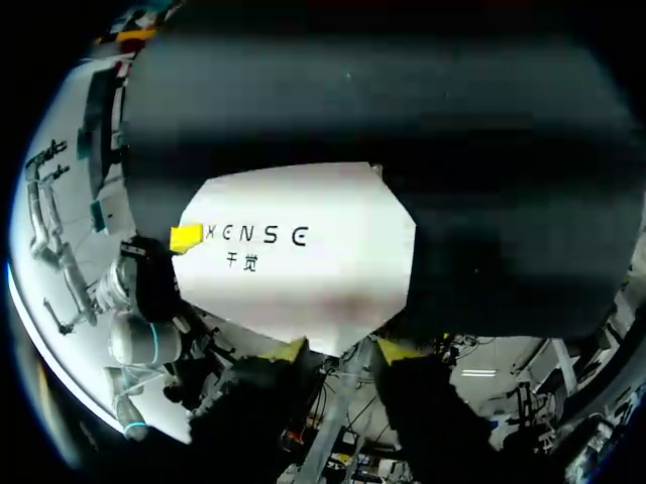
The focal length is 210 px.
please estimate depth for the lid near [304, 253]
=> 16.2 centimetres.
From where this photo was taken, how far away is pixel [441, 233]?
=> 18.8 centimetres.
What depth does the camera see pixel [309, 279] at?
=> 16.0 centimetres.
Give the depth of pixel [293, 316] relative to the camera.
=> 16.4 centimetres.
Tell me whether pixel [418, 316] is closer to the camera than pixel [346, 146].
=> No.
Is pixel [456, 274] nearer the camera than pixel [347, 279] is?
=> No.
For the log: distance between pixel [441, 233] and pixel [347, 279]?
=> 10.8 centimetres.
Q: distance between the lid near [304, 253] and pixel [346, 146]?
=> 10.9 centimetres.
